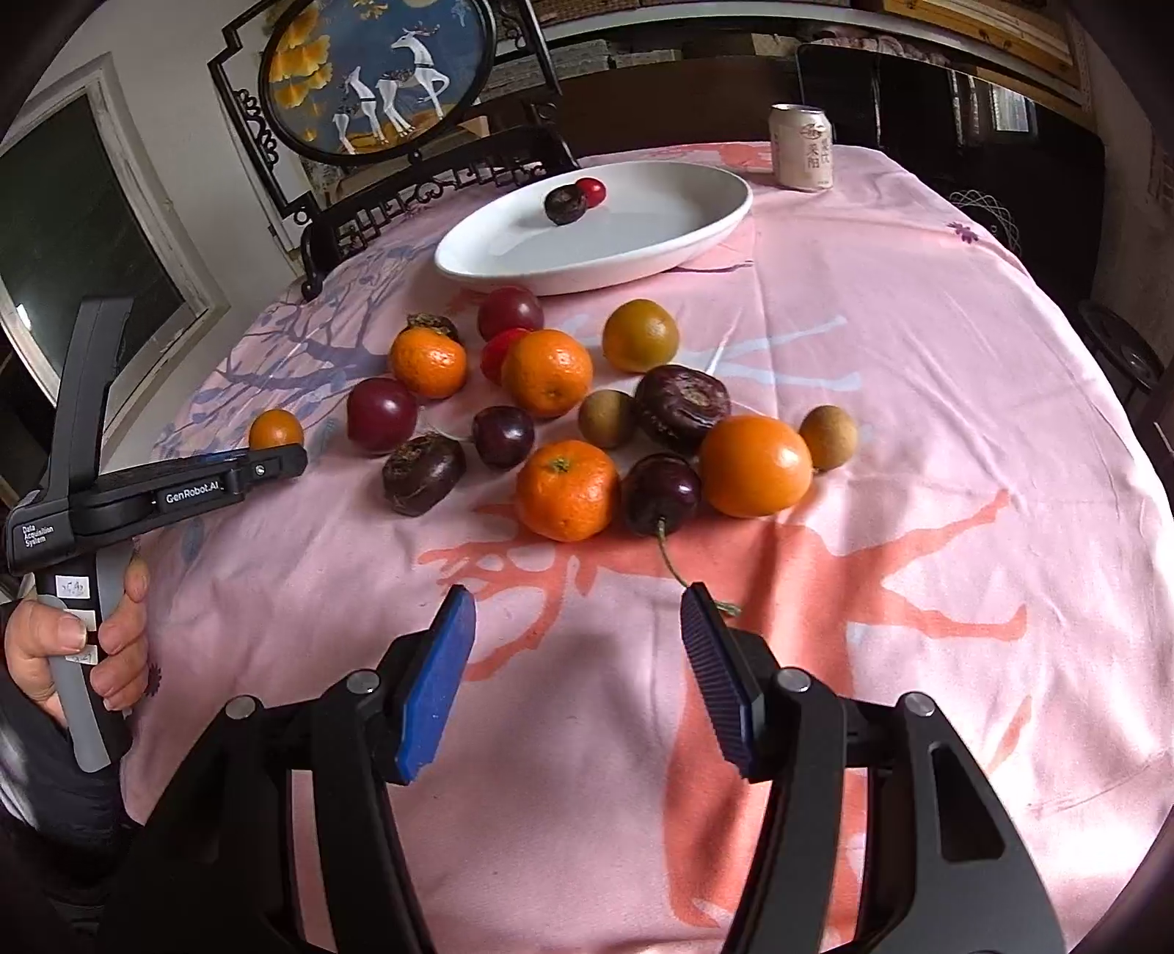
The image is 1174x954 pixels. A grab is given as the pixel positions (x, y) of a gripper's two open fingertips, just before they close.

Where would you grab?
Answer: [[406, 548], [452, 424]]

